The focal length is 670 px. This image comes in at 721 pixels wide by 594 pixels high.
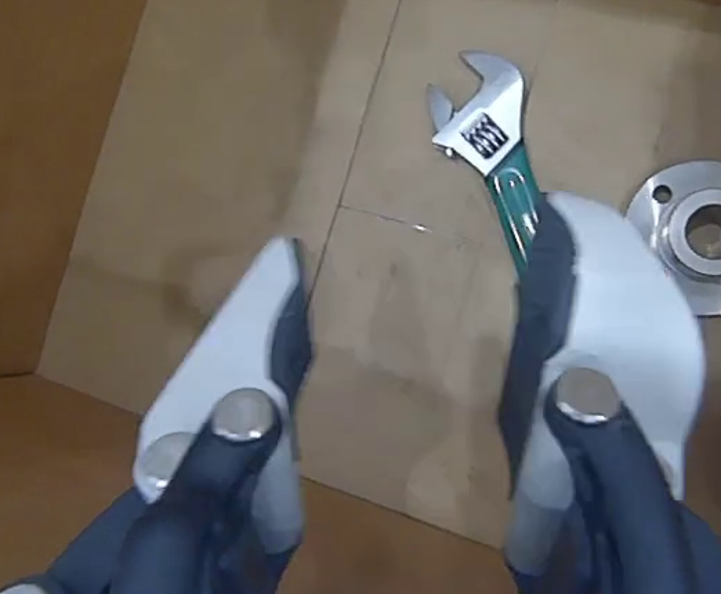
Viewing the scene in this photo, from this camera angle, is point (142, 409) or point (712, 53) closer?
point (712, 53)

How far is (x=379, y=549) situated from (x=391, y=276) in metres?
0.102

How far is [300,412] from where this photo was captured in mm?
278

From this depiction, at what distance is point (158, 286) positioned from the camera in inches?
11.63

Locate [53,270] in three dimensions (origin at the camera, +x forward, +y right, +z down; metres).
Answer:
(0.300, -0.137, -0.011)

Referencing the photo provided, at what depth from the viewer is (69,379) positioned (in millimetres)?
305

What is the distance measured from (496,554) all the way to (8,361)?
215 millimetres

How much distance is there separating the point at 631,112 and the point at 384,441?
0.162 meters

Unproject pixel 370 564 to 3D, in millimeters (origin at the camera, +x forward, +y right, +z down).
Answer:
(230, 2, 92)

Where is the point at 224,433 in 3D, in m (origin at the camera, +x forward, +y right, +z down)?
(0.089, -0.018, 0.018)

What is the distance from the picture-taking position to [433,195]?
26.6 centimetres

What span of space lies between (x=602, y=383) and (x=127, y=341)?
0.251 m

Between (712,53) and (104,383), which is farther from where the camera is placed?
(104,383)

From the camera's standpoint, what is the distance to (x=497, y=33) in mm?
259

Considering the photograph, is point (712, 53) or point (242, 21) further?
point (242, 21)

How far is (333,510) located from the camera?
0.846 feet

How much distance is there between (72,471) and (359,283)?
12.1 cm

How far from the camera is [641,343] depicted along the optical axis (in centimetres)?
9.4

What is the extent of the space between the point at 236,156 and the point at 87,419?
0.403 ft

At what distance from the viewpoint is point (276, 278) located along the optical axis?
4.63 inches

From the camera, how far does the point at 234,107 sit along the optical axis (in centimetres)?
28.9
